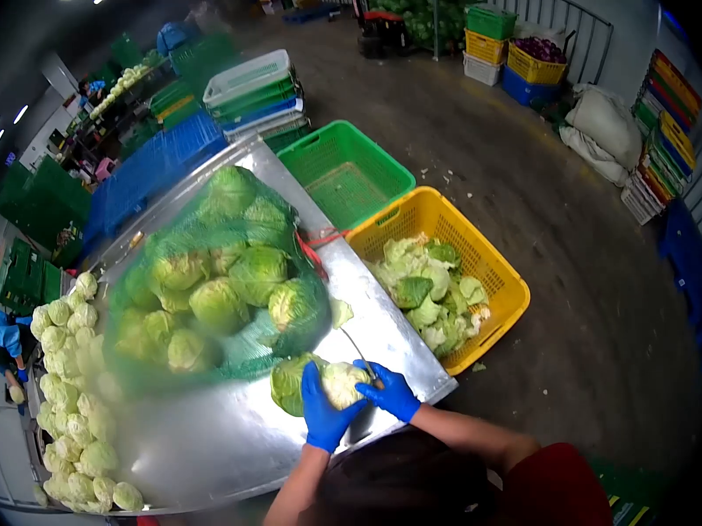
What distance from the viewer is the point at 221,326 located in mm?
603

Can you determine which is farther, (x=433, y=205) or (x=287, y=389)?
(x=433, y=205)

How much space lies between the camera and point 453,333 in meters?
0.858

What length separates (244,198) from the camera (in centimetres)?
63.0

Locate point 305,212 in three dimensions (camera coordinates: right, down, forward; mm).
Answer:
(-134, -152, 795)

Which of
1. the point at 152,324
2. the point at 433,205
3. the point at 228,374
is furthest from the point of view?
the point at 433,205

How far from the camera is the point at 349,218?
129.2 centimetres

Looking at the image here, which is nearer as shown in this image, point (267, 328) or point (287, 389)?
point (287, 389)

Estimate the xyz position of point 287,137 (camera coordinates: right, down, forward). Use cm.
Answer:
(-45.1, -91.5, 177.1)

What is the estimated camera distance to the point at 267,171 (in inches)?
34.55

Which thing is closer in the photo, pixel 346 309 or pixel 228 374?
pixel 228 374

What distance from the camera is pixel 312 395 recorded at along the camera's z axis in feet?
1.429

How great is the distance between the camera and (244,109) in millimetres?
1432

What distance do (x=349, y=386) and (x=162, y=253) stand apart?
0.494m

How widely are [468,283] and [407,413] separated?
715 millimetres

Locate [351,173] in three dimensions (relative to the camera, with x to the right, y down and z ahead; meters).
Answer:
(0.008, -0.487, 1.416)

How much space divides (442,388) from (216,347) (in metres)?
0.544

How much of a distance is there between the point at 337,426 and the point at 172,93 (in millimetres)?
3547

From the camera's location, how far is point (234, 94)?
1310 millimetres

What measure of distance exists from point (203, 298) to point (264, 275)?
16.6 cm

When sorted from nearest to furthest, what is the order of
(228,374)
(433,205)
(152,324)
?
(228,374), (152,324), (433,205)

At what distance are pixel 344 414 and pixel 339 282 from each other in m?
0.341

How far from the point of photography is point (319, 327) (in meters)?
0.623
